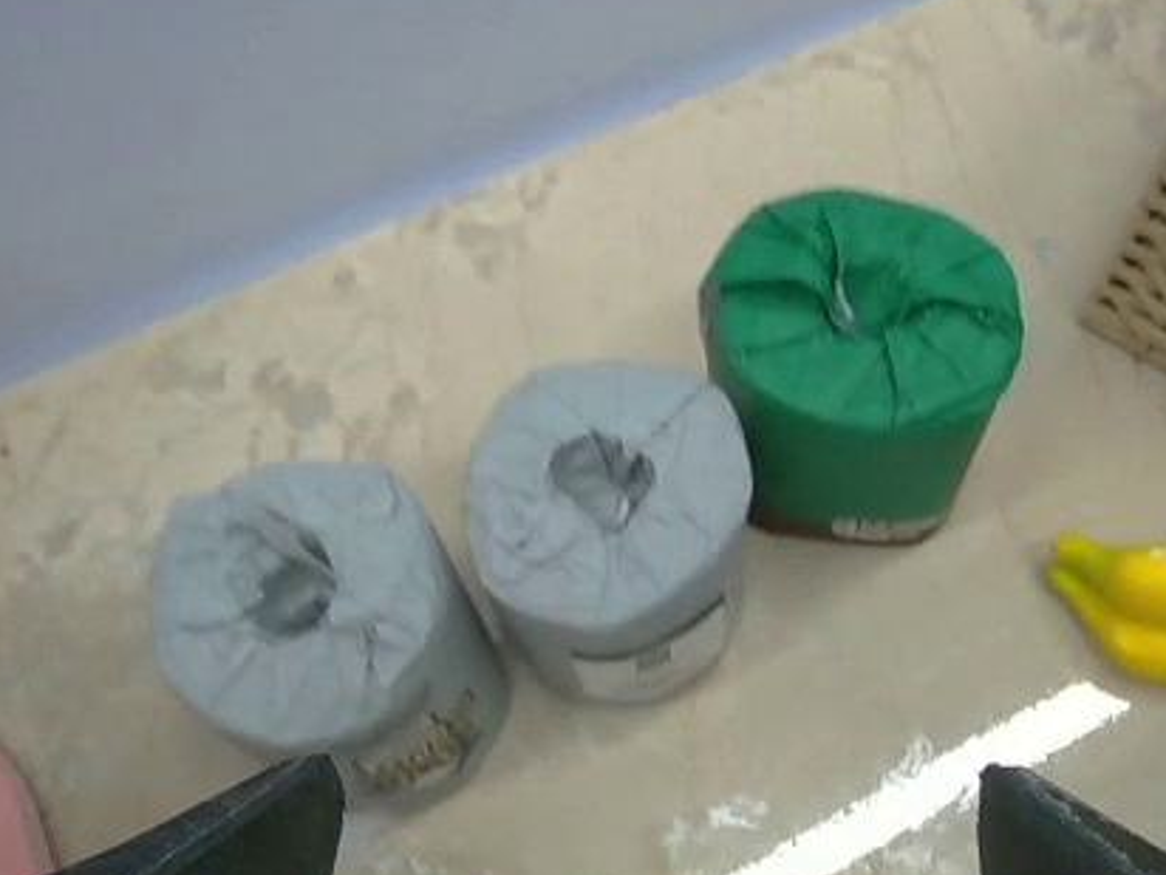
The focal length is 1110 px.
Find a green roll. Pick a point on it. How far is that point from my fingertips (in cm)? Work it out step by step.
Where the fingertips would meet: pixel (653, 788), depth ~ 14.8 cm
Green roll: pixel (861, 344), depth ~ 40.8 cm
Forward = object depth - fingertip depth = 40.8 - 14.8 = 26.0 cm
Right of the fingertips ~ 6.3 cm
Down from the fingertips ~ -12.1 cm
Straight-line distance = sqrt(forward**2 + right**2 + down**2) = sqrt(26.0**2 + 6.3**2 + (-12.1)**2) = 29.4 cm
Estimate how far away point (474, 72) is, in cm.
54.1
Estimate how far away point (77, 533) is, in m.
0.507
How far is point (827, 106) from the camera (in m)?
0.597
